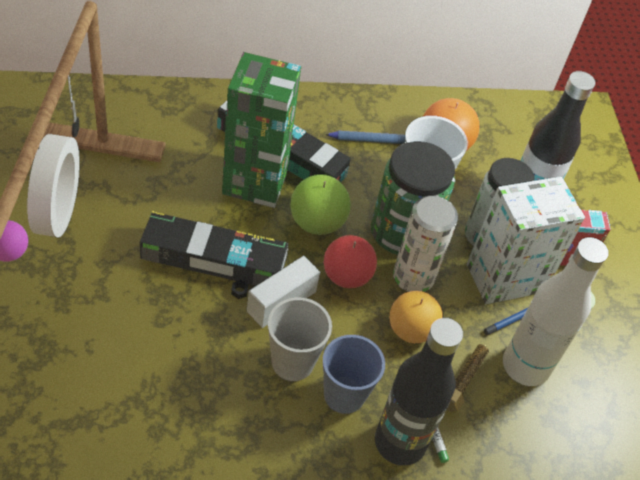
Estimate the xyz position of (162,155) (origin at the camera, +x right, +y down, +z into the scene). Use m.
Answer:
(-0.210, -0.113, 1.277)

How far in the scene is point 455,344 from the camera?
879mm

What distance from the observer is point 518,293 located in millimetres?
1197

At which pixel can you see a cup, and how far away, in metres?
(351,370), 1.095 metres

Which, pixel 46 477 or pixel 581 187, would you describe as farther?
pixel 581 187

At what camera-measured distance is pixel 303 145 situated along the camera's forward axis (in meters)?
1.269

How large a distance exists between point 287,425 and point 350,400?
7.9cm

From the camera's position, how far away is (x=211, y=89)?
1.366m

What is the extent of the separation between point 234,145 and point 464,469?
1.537 ft

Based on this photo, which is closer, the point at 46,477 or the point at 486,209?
the point at 46,477

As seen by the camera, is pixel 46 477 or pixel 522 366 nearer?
pixel 46 477

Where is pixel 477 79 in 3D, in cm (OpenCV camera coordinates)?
(27.6, -28.1, 167.7)

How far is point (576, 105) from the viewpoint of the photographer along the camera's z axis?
3.716ft

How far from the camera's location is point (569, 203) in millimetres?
1105

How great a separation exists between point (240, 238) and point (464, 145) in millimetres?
312

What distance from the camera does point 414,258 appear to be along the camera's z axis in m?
1.135

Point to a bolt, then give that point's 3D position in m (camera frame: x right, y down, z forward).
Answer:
(467, 376), at (0.171, 0.158, 1.107)

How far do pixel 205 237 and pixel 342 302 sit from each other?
0.185 metres

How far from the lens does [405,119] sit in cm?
137.5
